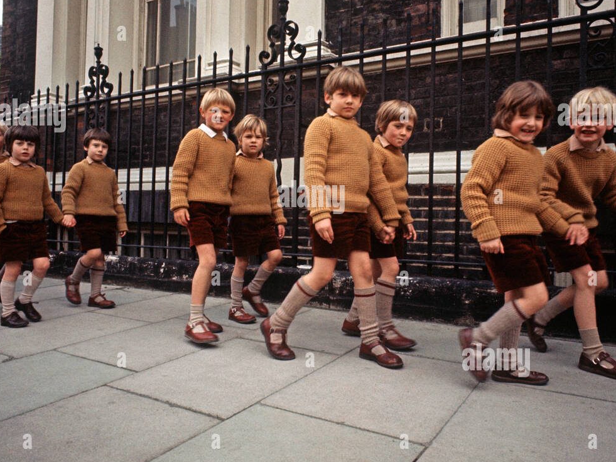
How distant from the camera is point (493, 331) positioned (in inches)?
98.5

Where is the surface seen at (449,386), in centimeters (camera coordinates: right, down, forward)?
(71, 78, 249)

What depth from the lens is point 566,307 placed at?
9.97ft

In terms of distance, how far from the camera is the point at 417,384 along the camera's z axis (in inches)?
98.7

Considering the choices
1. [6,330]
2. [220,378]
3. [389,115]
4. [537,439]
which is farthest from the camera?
[6,330]

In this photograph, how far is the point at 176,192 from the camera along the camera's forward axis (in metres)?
3.38

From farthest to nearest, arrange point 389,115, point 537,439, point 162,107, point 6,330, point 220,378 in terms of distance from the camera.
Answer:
point 162,107
point 6,330
point 389,115
point 220,378
point 537,439

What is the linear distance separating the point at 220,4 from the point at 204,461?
7.14 m

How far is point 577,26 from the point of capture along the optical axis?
16.6 feet

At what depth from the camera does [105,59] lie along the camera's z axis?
8760 millimetres

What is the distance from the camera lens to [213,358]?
2948 mm

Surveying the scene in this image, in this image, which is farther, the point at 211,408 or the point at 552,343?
the point at 552,343

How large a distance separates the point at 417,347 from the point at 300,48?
281 cm

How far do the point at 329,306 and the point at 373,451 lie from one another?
2.62 meters

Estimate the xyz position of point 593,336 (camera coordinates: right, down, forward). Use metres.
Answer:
(1.56, 0.57, 2.70)

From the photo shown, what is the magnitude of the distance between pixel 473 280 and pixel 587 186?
1.25 m

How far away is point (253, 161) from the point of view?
155 inches

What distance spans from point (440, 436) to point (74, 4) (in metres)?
10.3

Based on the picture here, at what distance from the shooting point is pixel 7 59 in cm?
1058

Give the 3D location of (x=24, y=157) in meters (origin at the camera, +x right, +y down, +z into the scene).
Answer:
(-2.26, -0.58, 3.95)

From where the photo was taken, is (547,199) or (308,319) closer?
(547,199)

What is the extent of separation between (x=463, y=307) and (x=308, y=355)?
150cm

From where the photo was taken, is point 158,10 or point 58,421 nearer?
point 58,421
